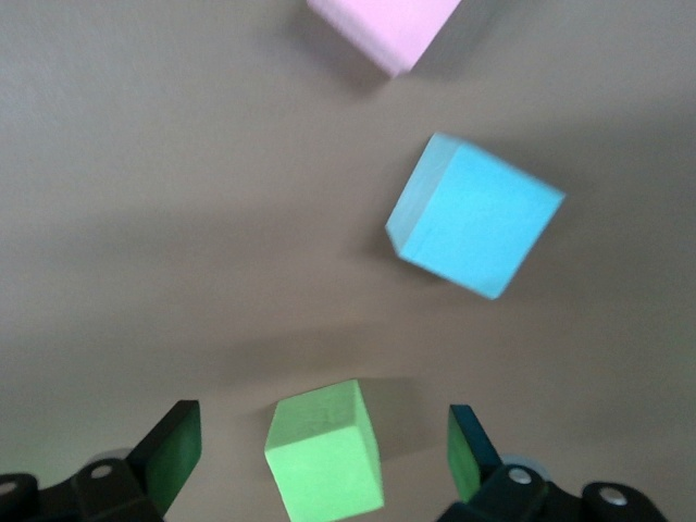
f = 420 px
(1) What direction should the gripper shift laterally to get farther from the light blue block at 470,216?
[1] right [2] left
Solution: [2]
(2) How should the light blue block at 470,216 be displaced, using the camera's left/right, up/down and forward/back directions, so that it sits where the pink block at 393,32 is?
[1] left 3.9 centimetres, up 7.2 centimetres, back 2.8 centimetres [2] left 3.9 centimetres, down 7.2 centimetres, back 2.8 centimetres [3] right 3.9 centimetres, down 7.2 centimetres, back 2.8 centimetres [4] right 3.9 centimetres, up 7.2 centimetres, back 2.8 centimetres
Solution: [1]
